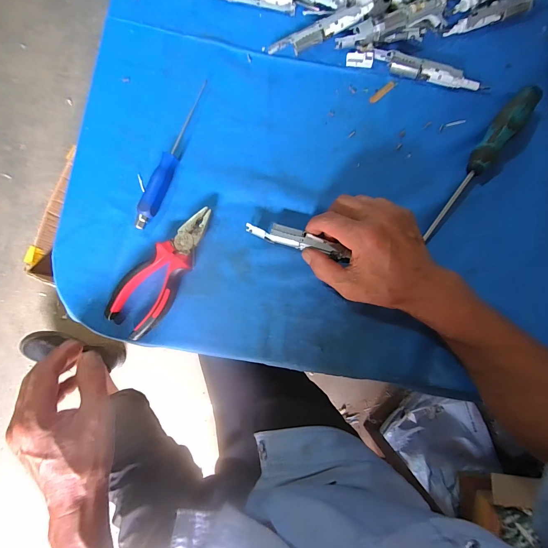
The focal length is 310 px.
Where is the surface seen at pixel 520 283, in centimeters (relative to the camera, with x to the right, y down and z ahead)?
(26.7, 1.0, 32.6)

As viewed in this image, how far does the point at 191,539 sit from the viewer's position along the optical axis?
0.44 meters

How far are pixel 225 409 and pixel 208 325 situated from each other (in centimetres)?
21.8

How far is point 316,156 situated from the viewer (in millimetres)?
364

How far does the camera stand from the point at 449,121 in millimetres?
358

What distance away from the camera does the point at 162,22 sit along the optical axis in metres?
0.40

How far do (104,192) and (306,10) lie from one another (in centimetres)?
32.8

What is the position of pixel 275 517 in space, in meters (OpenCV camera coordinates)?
(0.003, 0.277, 0.345)

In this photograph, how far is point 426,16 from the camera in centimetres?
35.1

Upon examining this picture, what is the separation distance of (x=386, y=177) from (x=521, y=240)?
0.528 ft

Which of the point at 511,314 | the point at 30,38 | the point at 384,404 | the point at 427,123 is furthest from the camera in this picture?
the point at 30,38

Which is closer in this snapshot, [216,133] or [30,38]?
[216,133]

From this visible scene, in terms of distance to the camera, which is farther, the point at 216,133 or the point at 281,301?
the point at 216,133

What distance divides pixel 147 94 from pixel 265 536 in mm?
527

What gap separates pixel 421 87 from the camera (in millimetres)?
366

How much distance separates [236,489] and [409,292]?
0.39 meters

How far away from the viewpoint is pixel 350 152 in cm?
36.3

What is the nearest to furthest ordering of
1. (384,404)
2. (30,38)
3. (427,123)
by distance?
(427,123)
(384,404)
(30,38)

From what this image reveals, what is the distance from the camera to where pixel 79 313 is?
0.35 m

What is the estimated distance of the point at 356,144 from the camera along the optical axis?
1.192 ft

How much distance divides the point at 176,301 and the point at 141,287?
0.143 feet

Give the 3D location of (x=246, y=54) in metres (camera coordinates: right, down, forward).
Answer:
(-0.033, -0.268, 0.384)

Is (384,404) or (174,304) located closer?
(174,304)
